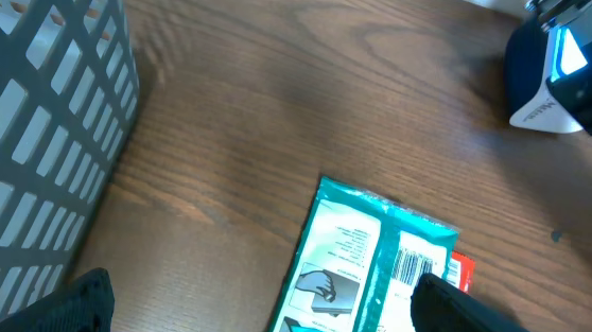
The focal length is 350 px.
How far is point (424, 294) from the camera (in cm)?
9.0
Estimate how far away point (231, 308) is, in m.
0.293
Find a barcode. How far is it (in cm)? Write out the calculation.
Location: (412, 263)
Edge pixels: (407, 283), (417, 253)
Size in the image = sqrt((417 - 407)**2 + (283 - 253)**2) = 32 px
Actual size ~ 2.9 cm
Distance = focal length * actual size / size in the image = 350 * 2.9 / 32 = 31.7 cm
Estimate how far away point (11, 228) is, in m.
0.158
